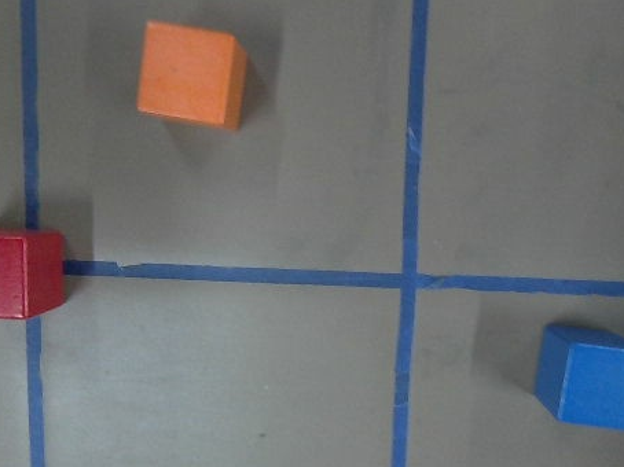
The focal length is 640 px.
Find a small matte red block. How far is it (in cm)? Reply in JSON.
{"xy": [2, 272], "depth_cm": 37.1}
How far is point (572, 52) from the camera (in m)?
0.399
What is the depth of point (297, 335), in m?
0.426
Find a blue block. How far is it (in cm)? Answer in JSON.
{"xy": [591, 379], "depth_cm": 37.8}
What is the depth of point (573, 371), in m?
0.377
